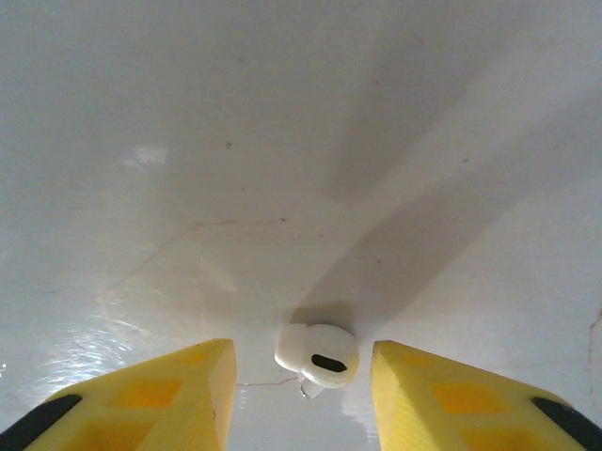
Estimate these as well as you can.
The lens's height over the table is 0.06 metres.
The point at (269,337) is 0.00 metres above the table.
